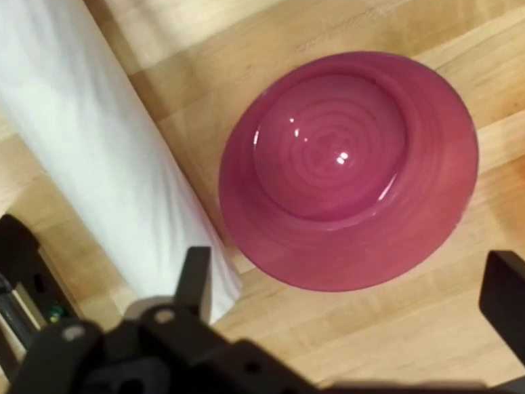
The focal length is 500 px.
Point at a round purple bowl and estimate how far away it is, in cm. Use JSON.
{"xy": [345, 169], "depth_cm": 26.7}
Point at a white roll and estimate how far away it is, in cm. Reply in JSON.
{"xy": [80, 129], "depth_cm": 20.5}
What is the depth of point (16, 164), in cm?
26.2
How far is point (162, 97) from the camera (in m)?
0.250
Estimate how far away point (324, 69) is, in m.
0.239
